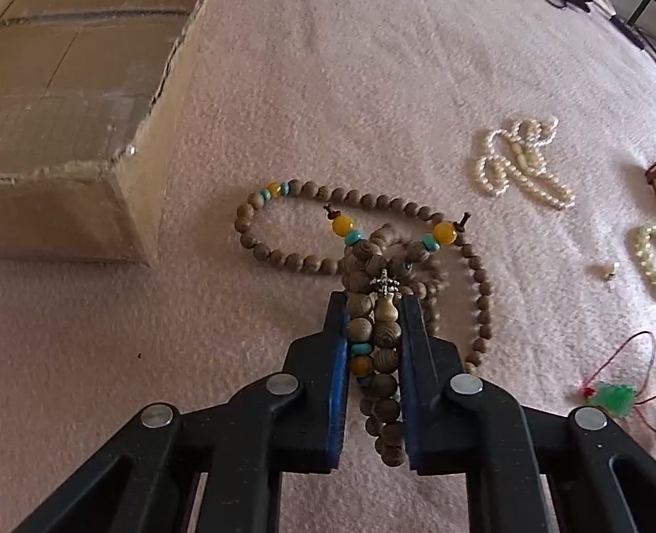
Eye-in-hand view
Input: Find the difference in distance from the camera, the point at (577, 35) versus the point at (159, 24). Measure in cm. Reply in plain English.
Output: 13.8 centimeters.
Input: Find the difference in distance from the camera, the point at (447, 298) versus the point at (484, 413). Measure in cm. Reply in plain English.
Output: 9.0 centimeters.
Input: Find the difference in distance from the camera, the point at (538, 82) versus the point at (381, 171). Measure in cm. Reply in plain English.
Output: 6.9 centimeters.
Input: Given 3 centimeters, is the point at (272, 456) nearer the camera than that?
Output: No.
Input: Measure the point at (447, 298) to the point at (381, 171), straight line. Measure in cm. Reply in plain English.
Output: Approximately 6.6 centimeters.
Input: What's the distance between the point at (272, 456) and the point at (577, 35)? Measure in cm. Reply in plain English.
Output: 47.7 centimeters
